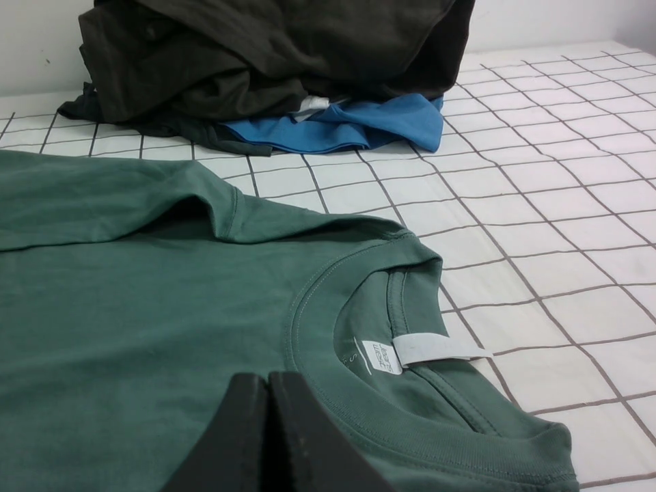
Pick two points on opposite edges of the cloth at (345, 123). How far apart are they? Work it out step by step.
Physical size ≈ 19.3 cm
Endpoints: (227, 126), (443, 122)
Apparent size = √((443 − 227)² + (126 − 122)²) = 216 px
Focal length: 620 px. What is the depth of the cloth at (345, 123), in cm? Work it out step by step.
Depth = focal length × physical size ÷ apparent size = 620 × 19.3 ÷ 216 = 55.4 cm
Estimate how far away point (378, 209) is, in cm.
45.6
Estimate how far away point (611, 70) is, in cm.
67.7
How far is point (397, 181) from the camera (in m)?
0.491
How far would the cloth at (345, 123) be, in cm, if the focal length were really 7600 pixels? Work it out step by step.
Depth = focal length × physical size ÷ apparent size = 7600 × 19.3 ÷ 216 = 679.1 cm
